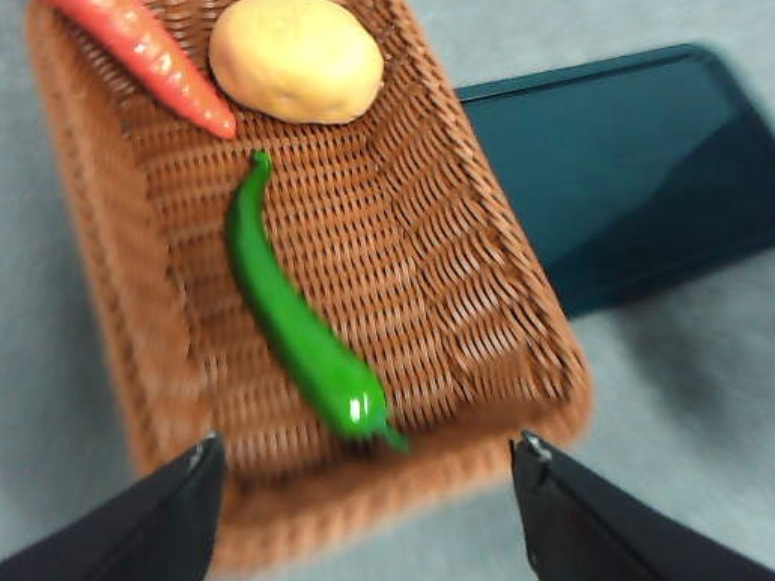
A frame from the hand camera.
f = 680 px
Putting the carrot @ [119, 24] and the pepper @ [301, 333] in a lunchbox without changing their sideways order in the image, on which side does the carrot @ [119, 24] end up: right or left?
Left
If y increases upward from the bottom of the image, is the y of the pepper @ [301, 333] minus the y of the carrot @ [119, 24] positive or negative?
Negative
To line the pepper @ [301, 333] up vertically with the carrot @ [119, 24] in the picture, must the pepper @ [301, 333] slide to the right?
No
